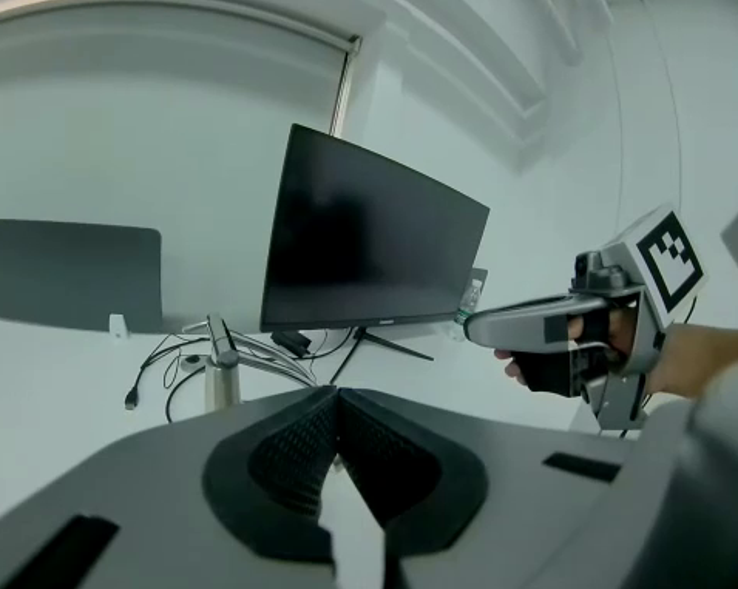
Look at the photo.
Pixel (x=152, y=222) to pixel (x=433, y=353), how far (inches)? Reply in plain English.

Measured point to point, pixel (x=152, y=222) and pixel (x=433, y=353) are 36.5in apart.

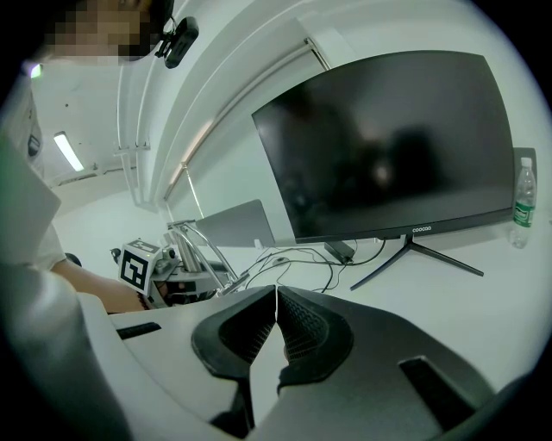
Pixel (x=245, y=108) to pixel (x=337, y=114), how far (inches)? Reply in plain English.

Measured point to point, pixel (x=245, y=108) and pixel (x=337, y=114) are 33.4in apart.

